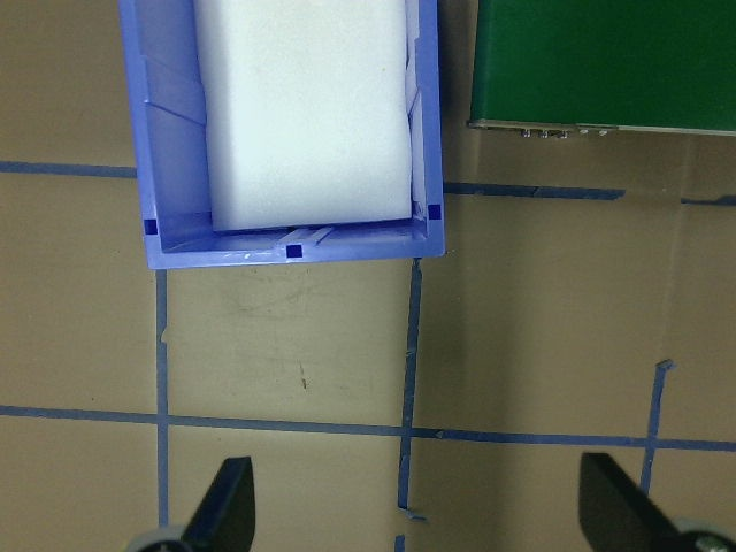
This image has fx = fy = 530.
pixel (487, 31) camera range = 401 mm
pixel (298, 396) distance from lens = 518 mm
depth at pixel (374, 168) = 451 mm
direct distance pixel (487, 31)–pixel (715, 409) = 413 mm
